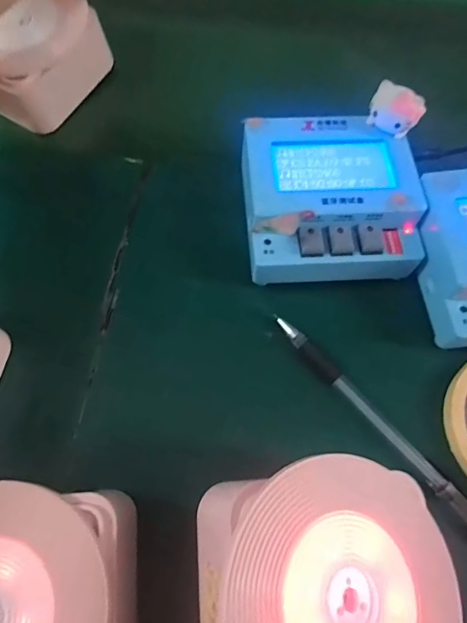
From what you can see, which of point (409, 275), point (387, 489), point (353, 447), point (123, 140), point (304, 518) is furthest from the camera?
point (123, 140)

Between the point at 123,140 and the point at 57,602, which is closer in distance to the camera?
the point at 57,602

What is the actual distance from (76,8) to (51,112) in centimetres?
7.7

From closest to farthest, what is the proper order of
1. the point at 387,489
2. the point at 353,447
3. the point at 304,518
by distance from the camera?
the point at 304,518 < the point at 387,489 < the point at 353,447

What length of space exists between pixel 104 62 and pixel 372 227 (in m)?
0.26

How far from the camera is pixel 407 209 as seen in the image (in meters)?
0.24

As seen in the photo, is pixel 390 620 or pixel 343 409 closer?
pixel 390 620

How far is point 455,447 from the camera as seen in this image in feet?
0.77

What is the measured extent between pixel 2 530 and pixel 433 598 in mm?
182

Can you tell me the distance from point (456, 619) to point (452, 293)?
0.496 feet

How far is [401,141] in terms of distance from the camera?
0.26 meters

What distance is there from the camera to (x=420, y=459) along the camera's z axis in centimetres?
23.2

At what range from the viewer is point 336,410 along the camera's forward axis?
24.9 cm

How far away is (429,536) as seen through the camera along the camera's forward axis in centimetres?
18.3

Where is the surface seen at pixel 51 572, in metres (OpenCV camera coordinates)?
(-0.076, 0.109, 0.178)

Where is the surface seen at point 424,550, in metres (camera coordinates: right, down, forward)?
(0.080, 0.100, 0.179)

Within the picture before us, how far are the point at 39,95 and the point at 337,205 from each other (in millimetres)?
237

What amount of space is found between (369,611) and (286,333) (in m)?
0.14

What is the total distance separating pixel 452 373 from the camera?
0.25m

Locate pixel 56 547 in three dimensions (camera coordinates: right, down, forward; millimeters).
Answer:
(-75, 100, 181)

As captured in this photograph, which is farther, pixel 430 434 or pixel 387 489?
pixel 430 434

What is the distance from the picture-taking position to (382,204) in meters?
0.24

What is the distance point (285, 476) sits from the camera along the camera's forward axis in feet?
0.55
